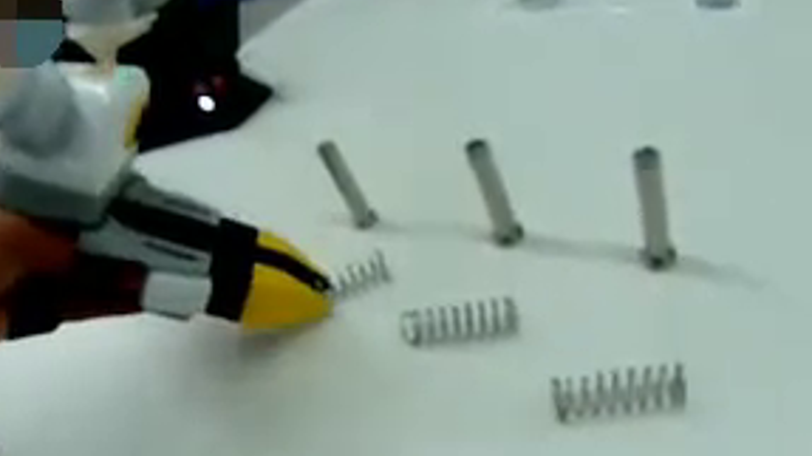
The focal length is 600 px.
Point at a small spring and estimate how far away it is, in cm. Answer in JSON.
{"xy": [476, 318], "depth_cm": 26.8}
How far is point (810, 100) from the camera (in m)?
0.273
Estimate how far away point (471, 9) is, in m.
0.565
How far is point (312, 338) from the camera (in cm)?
30.6
